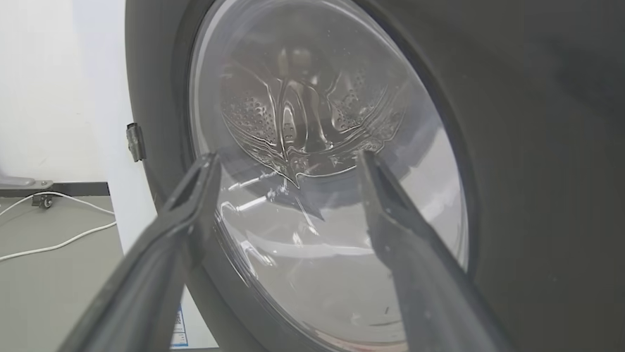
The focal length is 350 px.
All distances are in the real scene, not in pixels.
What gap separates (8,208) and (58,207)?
16.3 centimetres

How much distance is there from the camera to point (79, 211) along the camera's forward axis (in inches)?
41.83

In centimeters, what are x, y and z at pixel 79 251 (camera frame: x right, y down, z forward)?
(-62.3, 20.3, 90.9)

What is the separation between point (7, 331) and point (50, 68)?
0.679 meters

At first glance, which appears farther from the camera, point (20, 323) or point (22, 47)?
point (22, 47)

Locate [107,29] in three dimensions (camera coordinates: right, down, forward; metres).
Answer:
(-0.240, -0.170, 0.377)

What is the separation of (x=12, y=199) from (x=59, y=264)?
1.430 feet

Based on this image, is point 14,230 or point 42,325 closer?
point 42,325

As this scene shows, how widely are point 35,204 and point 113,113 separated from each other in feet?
3.029

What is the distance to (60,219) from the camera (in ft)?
3.369

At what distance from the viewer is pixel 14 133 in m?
0.998

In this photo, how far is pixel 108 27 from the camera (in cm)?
37.6

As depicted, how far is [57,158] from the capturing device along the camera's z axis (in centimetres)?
105.7

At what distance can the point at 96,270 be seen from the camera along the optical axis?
85.3cm

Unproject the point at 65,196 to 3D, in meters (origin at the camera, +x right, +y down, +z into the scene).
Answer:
(-0.823, 0.071, 1.117)

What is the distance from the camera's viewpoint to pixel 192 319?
23.93 inches

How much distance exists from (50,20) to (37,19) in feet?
0.111

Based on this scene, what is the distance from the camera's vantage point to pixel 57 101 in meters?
0.967

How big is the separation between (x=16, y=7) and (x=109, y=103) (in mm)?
763

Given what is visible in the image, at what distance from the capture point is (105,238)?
957 mm
